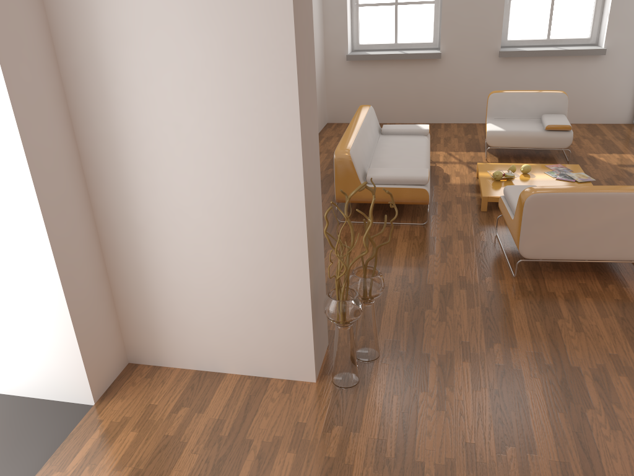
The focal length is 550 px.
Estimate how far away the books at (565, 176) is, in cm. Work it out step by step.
Edges: (556, 178), (575, 180)
Real span ≈ 19.0 cm
Span in the image = √((575 - 556)² + (180 - 178)²) = 19 px
Depth = focal length · real span / span in the image = 550 · 19.0 / 19 = 550.0 cm
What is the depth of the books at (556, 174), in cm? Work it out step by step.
Edges: (544, 173), (565, 174)
Real span ≈ 20.7 cm
Span in the image = √((565 - 544)² + (174 - 173)²) = 21 px
Depth = focal length · real span / span in the image = 550 · 20.7 / 21 = 542.1 cm
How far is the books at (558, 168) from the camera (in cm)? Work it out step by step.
Edges: (545, 164), (573, 172)
Real span ≈ 29.0 cm
Span in the image = √((573 - 545)² + (172 - 164)²) = 29 px
Depth = focal length · real span / span in the image = 550 · 29.0 / 29 = 550.0 cm
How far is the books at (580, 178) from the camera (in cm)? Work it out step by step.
Edges: (566, 173), (595, 179)
Real span ≈ 27.8 cm
Span in the image = √((595 - 566)² + (179 - 173)²) = 30 px
Depth = focal length · real span / span in the image = 550 · 27.8 / 30 = 509.7 cm
